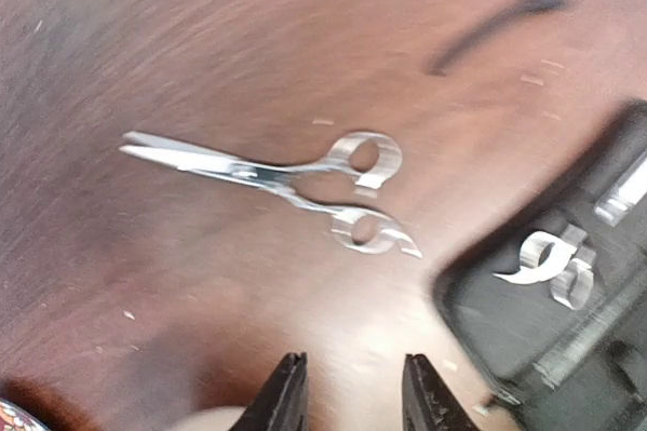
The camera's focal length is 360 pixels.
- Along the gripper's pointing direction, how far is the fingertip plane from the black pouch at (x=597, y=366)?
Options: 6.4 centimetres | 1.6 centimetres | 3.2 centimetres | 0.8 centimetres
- 6.4 centimetres
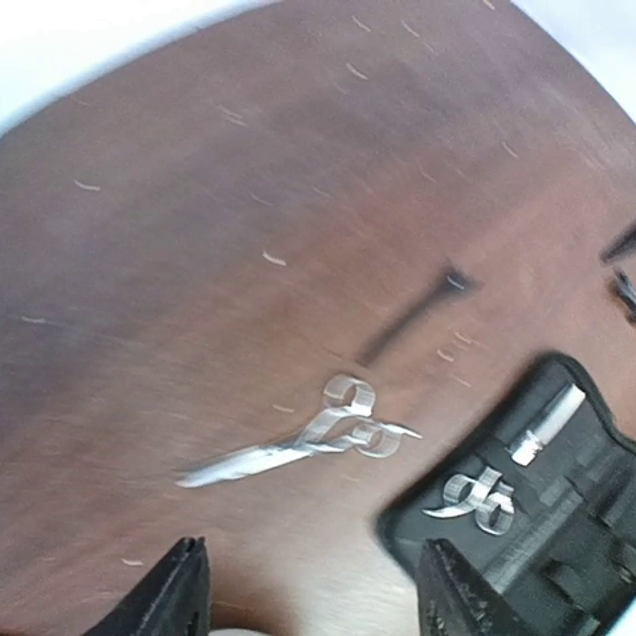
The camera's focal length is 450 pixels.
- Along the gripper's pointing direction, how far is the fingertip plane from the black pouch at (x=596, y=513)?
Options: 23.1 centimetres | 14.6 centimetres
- 14.6 centimetres
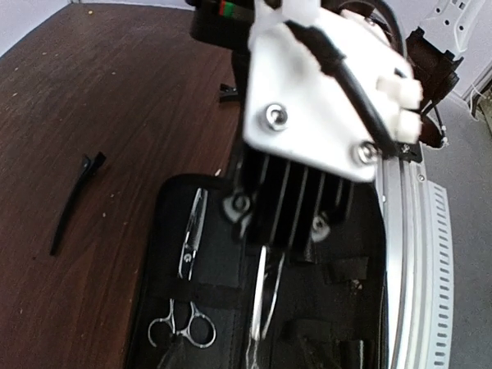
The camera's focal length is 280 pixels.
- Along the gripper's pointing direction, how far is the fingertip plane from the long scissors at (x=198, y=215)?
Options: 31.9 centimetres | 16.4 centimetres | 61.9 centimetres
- 16.4 centimetres
